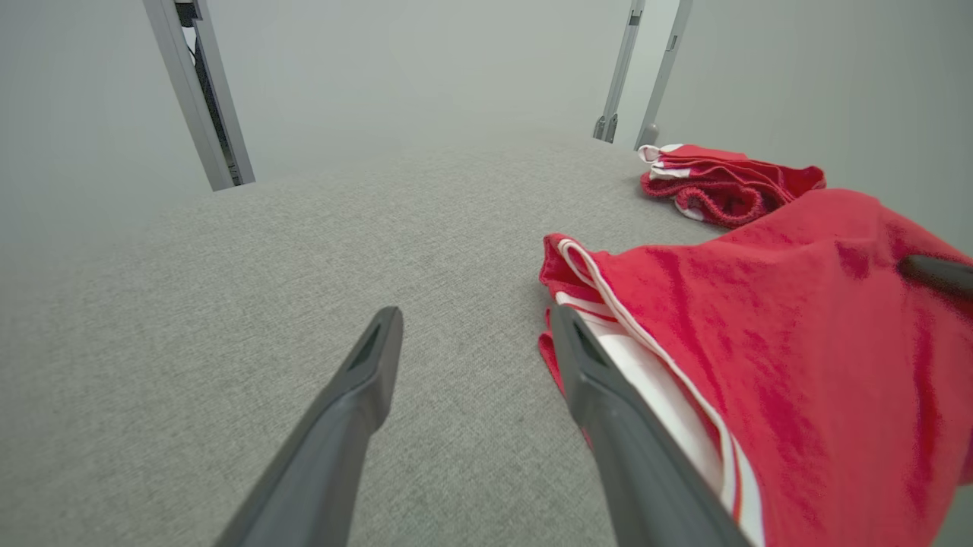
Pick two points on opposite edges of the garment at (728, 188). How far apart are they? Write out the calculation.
True size ≈ 6.2 cm
Endpoints: (722, 225), (735, 153)
Size in the image = √((735 - 722)² + (225 - 153)²) = 73 px
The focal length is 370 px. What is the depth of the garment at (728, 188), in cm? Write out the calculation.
Distance from the camera = focal length · true size / size in the image = 370 · 6.2 / 73 = 31.4 cm
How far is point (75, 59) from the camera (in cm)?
38.4
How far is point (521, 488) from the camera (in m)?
0.14
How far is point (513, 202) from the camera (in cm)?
30.9
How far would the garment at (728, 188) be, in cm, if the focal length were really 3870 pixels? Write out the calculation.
Distance from the camera = focal length · true size / size in the image = 3870 · 6.2 / 73 = 328.7 cm
